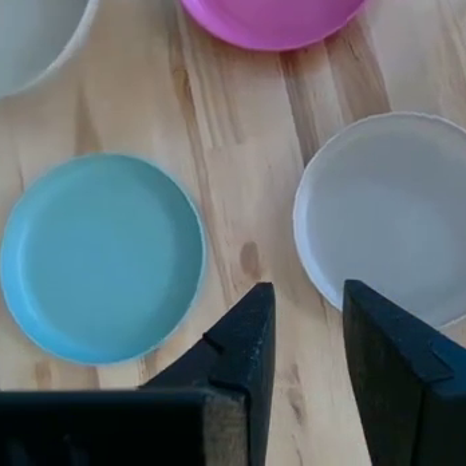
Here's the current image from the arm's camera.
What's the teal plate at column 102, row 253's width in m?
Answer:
About 0.189 meters, judging by the image.
